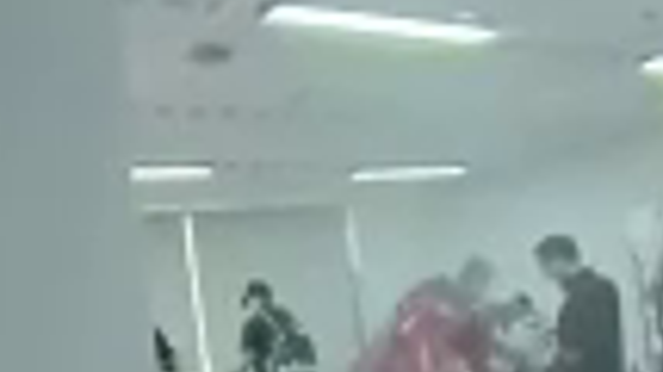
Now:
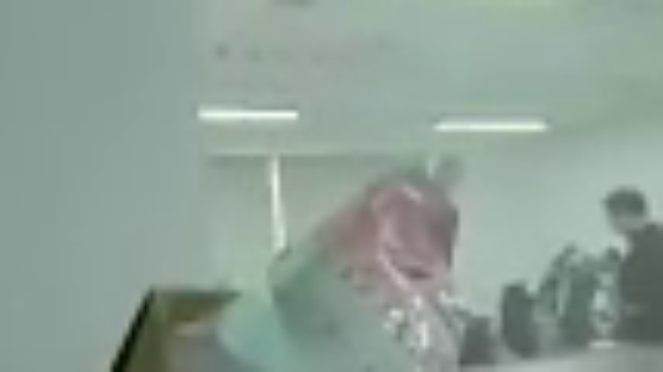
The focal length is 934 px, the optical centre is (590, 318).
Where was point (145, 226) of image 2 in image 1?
[85, 321]
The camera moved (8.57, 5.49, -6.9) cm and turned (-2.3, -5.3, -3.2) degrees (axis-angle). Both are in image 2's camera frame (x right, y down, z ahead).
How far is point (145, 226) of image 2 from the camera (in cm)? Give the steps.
In image 1: (85, 321)
Lens distortion: too large to triangulate
Estimated depth ≈ 162.1 cm
